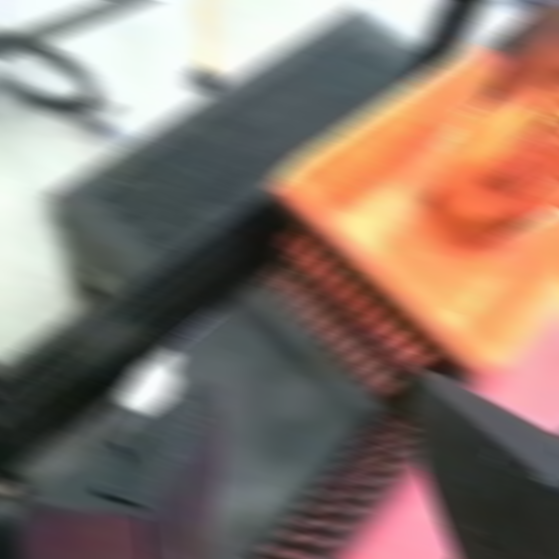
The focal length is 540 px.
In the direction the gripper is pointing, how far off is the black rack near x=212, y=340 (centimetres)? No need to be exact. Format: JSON {"value_cm": 12}
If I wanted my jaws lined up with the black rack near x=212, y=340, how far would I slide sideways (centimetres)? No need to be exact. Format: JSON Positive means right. {"right_cm": -3}
